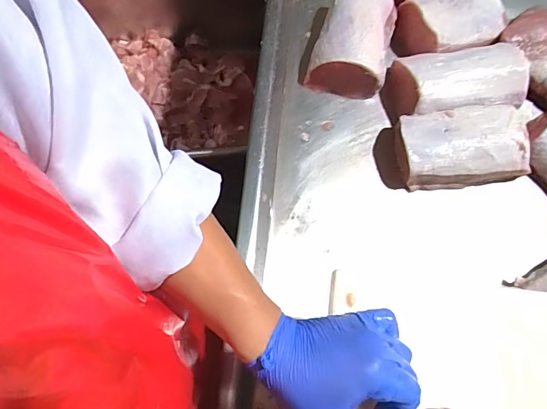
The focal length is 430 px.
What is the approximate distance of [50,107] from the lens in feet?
0.85

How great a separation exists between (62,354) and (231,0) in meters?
1.32

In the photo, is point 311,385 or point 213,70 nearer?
point 311,385

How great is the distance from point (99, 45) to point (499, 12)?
65.7 centimetres

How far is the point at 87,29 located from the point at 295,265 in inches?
15.89

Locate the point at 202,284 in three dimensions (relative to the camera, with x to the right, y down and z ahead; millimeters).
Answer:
(-53, 60, 322)

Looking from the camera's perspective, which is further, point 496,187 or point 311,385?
point 496,187

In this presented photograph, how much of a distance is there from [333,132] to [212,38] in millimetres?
996

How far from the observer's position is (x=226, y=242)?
0.35 meters

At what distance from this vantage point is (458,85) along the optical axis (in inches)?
24.63

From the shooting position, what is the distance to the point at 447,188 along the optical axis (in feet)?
2.05

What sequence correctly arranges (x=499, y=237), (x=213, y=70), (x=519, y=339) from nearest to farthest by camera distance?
(x=519, y=339) < (x=499, y=237) < (x=213, y=70)

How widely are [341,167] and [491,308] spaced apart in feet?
0.91

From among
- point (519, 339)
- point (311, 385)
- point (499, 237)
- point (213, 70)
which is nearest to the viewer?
point (311, 385)

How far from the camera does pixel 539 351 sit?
0.52m

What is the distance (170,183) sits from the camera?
317 mm

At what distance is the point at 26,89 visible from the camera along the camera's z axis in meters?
0.24

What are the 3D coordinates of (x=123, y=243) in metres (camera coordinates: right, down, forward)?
(-0.107, 0.028, 0.305)

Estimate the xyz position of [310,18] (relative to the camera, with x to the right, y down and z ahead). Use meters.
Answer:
(0.063, -0.322, 0.738)

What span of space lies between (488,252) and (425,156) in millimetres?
160

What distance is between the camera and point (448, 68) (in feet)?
2.07

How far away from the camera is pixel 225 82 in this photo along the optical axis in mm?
1420

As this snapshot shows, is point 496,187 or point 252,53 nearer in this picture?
point 496,187
